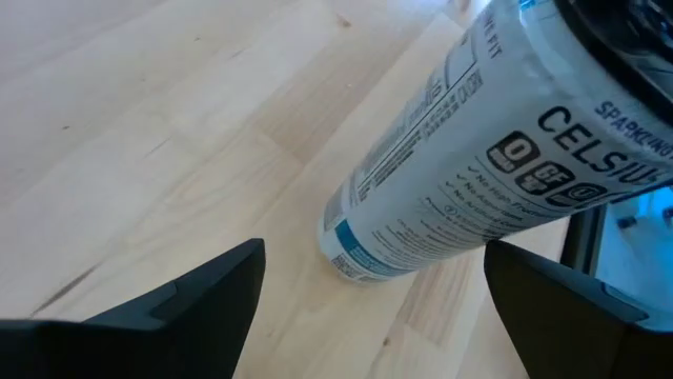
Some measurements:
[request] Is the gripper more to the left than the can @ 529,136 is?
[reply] yes
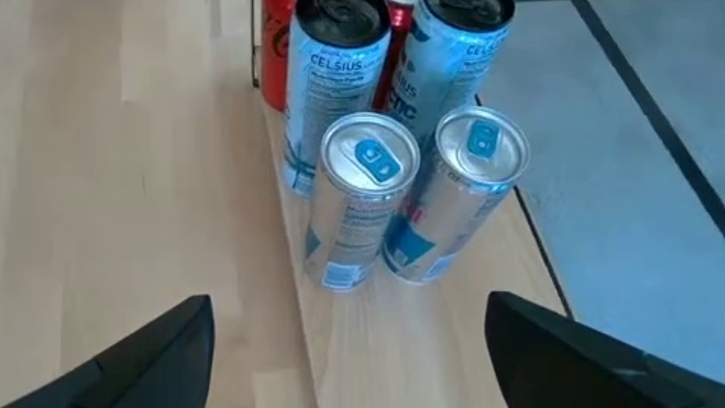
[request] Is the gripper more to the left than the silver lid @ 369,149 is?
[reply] yes
